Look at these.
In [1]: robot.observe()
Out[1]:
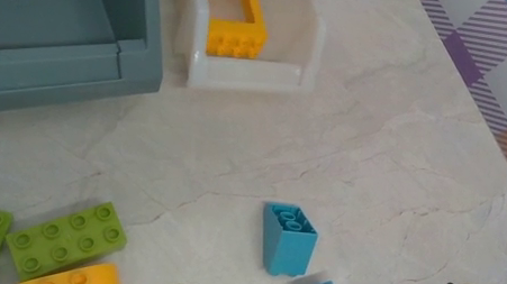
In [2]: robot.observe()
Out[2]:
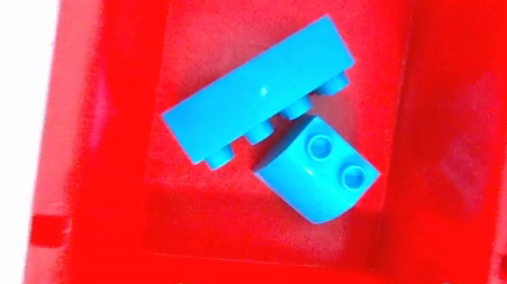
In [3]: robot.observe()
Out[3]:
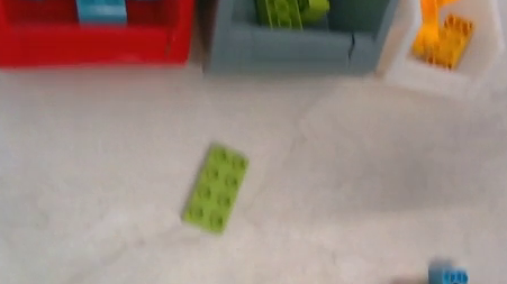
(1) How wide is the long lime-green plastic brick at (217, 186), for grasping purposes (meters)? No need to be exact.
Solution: 0.03
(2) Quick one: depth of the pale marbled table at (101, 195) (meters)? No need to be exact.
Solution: 0.31
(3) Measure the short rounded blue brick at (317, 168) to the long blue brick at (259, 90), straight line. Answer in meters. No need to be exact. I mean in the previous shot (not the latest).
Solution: 0.03
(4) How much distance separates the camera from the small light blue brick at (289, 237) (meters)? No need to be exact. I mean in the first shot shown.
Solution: 0.34
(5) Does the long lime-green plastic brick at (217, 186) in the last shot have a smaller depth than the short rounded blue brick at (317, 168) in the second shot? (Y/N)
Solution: N
